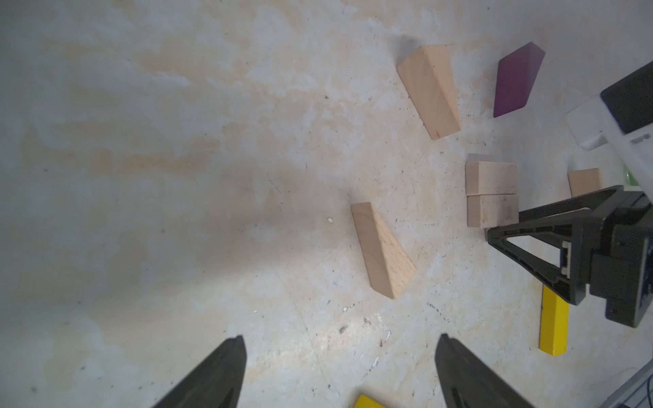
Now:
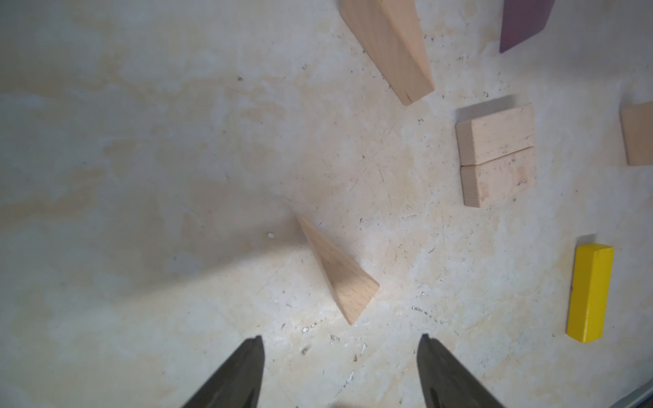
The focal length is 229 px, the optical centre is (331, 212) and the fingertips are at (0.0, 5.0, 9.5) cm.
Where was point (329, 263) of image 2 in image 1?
[385, 243]
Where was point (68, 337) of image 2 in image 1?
[154, 281]
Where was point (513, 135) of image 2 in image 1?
[504, 181]
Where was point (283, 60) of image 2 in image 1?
[356, 91]
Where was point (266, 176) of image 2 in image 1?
[333, 172]
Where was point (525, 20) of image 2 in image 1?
[511, 98]
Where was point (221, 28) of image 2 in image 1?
[319, 60]
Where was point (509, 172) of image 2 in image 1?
[502, 208]
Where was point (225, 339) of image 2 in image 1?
[281, 307]
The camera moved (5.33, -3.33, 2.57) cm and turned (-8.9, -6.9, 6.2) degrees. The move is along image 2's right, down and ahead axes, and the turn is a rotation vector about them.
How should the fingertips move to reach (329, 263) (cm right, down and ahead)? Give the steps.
In image 1: (385, 243)
Lens distortion: small
With the camera's turn undone = (385, 243) rotated by (8.9, 6.9, -6.2) degrees = (416, 200)
Parallax in x = 416 - 329 = 87 px
Pixels from centre = 416 - 331 = 85 px
Depth = (focal length · move right - pixels from centre · move ahead) / parallax = (229 · 5.33 - 85 · 2.57) / 87 = (1220.57 - 218.45) / 87 = 1002.12 / 87 = 11.5 cm
Right of the camera ≈ -0.1 cm
Down from the camera ≈ 2.4 cm
Offset = (right, down, depth) - fingertips = (-0.1, 2.4, 11.5) - (0.0, 5.0, 9.5) = (-0.1, -2.6, 2.0) cm
Is that point where the fingertips would close? no
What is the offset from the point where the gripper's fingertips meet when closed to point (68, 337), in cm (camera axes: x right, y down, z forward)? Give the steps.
In image 1: (154, 281)
Lens distortion: small
With the camera's turn undone = (154, 281) rotated by (8.9, 6.9, -6.2) degrees = (205, 255)
Parallax in x = 205 - 68 = 137 px
Pixels from centre = 205 - 331 = -126 px
Depth = (focal length · move right - pixels from centre · move ahead) / parallax = (229 · 5.33 - (-126) · 2.57) / 137 = (1220.57 - (-323.82)) / 137 = 1544.39 / 137 = 11.3 cm
Right of the camera ≈ -13.1 cm
Down from the camera ≈ 5.8 cm
Offset = (right, down, depth) - fingertips = (-13.1, 5.8, 11.3) - (0.0, 5.0, 9.5) = (-13.1, 0.8, 1.8) cm
Is that point where the fingertips would close? no
